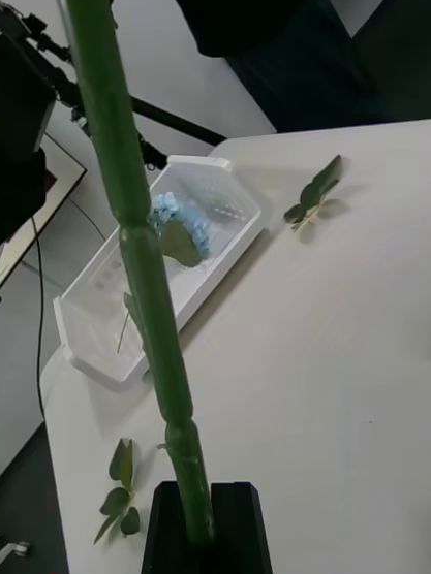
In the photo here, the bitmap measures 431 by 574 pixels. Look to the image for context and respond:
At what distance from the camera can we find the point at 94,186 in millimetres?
2190

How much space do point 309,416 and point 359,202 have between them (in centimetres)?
28.1

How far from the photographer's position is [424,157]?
0.490m

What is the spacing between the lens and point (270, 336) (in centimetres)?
49.0

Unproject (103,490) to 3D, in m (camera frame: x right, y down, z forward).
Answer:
(-0.150, 0.275, 0.534)

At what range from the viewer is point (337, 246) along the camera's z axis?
50.2cm

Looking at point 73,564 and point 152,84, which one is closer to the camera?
point 73,564

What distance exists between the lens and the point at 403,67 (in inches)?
80.43

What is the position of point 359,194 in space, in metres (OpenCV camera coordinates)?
(0.185, -0.119, 0.531)

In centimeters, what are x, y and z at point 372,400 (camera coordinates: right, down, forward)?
(13.7, 9.9, 35.7)

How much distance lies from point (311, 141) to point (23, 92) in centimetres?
63.6

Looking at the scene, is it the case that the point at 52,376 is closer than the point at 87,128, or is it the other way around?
the point at 52,376

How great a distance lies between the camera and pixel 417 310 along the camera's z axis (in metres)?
0.379

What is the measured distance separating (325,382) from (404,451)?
9.9cm

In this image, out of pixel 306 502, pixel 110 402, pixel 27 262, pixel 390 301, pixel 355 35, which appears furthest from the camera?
pixel 355 35

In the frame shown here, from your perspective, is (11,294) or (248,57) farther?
(11,294)

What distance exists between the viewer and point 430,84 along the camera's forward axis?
5.965 feet

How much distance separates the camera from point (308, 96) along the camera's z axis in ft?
3.738

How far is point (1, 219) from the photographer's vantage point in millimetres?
158

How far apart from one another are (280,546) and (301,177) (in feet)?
1.678

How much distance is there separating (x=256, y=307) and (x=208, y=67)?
7.158ft

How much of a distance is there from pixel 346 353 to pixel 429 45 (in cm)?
220.1

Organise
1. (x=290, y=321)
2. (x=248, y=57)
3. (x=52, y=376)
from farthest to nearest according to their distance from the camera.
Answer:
(x=248, y=57) → (x=52, y=376) → (x=290, y=321)
